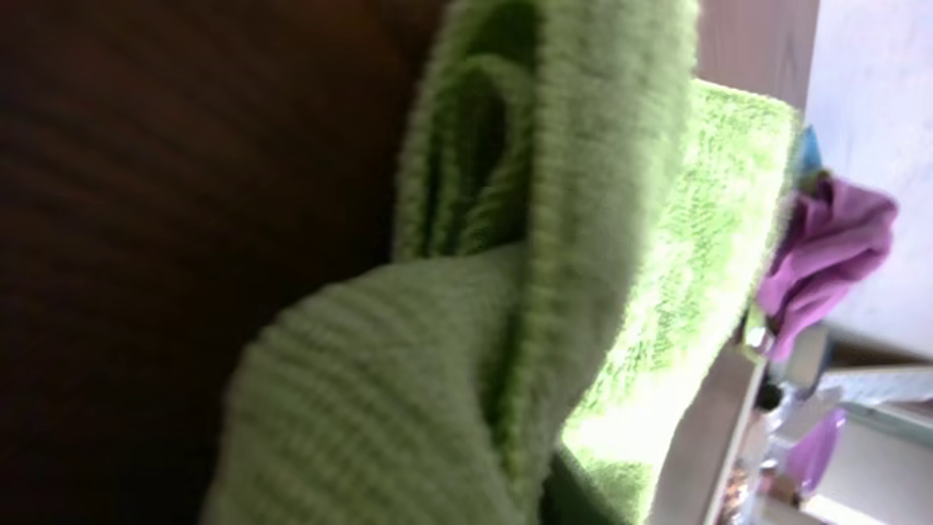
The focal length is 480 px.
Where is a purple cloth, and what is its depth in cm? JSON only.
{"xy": [834, 250], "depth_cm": 45.4}
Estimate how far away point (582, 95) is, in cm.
6.8
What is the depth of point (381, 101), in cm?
7.0
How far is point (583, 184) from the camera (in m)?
0.068
